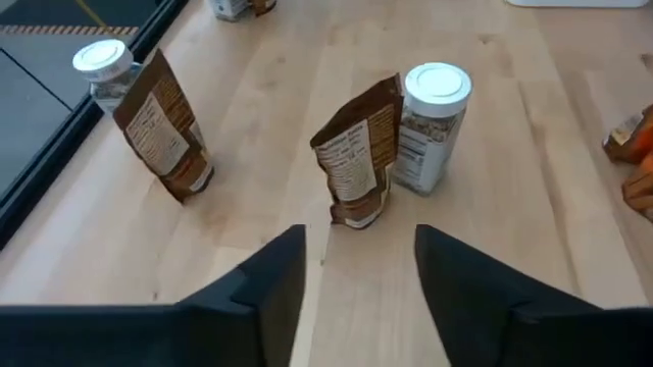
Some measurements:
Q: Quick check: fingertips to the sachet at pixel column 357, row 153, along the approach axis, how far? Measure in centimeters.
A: 12.2
